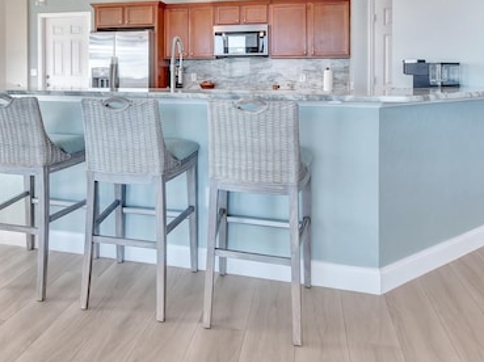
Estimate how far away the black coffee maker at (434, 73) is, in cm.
301.4
